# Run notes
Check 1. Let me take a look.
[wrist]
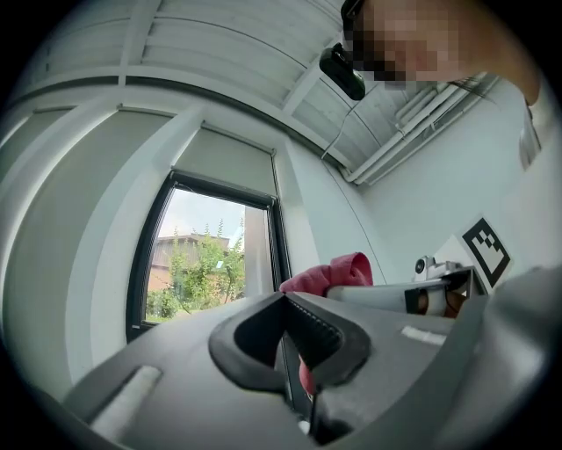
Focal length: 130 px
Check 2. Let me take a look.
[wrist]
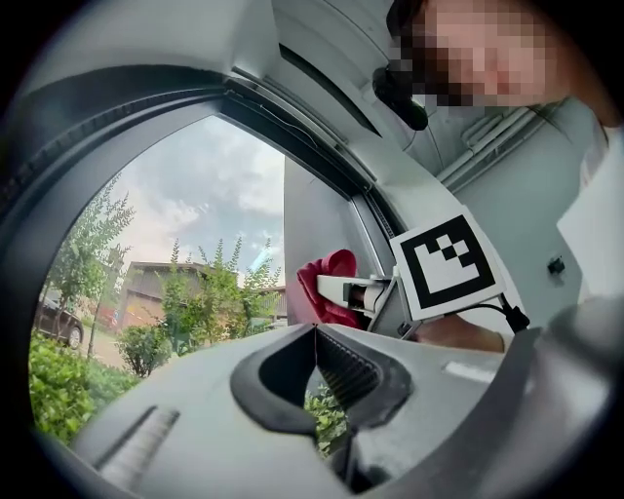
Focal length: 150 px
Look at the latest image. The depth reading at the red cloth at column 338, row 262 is 19.7 cm.
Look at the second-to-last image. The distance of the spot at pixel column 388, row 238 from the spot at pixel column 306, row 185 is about 144.8 cm.
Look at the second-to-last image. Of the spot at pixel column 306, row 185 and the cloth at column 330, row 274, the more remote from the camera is the spot at pixel column 306, row 185.
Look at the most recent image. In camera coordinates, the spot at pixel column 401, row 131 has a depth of 115.6 cm.
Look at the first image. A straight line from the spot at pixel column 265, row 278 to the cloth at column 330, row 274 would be 77.7 cm long.
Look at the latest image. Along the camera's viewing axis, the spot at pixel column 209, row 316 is 170.9 cm out.
